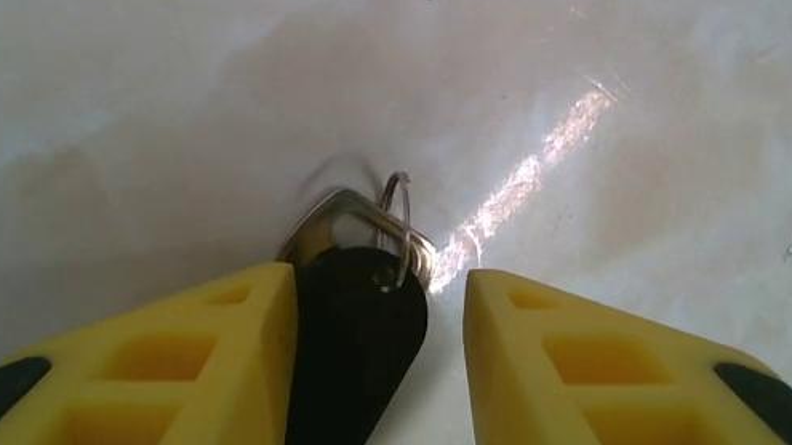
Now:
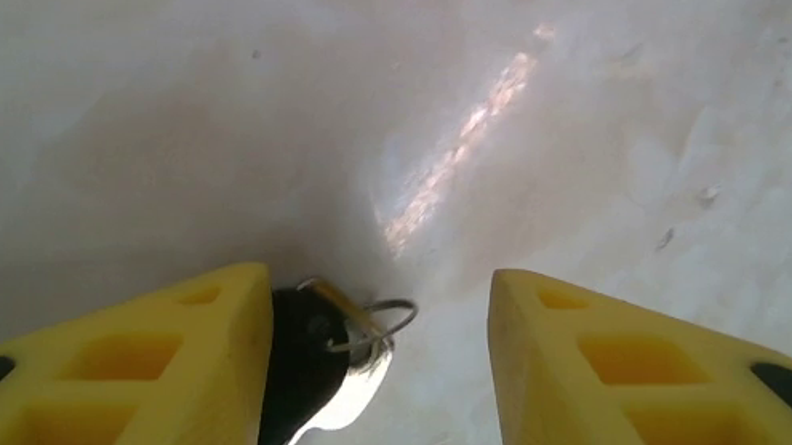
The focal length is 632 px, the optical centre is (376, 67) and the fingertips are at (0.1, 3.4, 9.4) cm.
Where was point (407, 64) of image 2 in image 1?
[557, 31]
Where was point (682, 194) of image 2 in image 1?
out of view
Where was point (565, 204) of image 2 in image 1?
[697, 194]
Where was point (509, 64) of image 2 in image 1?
[651, 47]
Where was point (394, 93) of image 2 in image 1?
[544, 57]
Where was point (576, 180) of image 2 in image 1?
[709, 171]
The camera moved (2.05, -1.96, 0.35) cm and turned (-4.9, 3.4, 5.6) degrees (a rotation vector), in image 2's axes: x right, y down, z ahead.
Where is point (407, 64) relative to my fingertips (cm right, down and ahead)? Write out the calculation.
Same point in image 1: (557, 31)
Lens distortion: small
Without the rotation = (557, 31) rotated by (4.9, -3.4, -5.6) degrees = (512, -38)
Disparity in x = 512 - 407 = 105 px
Pixels from centre = 512 - 376 = 136 px
Depth = (focal length * move right - pixels from centre * move ahead) / disparity = (632 * 2.05 - 136 * 0.35) / 105 = (1295.6 - 47.6) / 105 = 1248 / 105 = 11.9 cm
Right of the camera = (x - centre x) * depth / focal length = (407 - 376) * 11.9 / 632 = 0.6 cm
Down from the camera = (y - centre y) * depth / focal length = (64 - 67) * 11.9 / 632 = -0.1 cm
Offset = (right, down, depth) - fingertips = (0.6, -0.1, 11.9) - (0.1, 3.4, 9.4) = (0.5, -3.5, 2.5) cm
If I closed now, would that point be between the fingertips? no
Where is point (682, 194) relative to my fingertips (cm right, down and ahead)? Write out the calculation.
Same point in image 1: out of view, so can't triangulate
Depth ~ 14.0 cm
Right of the camera = (x - centre x) * depth / focal length = (682 - 376) * 14.0 / 632 = 6.8 cm
Down from the camera = (y - centre y) * depth / focal length = (194 - 67) * 14.0 / 632 = 2.8 cm
Offset = (right, down, depth) - fingertips = (6.8, 2.8, 14.0) - (0.1, 3.4, 9.4) = (6.7, -0.6, 4.6) cm
If I closed now, would that point be between the fingertips? no
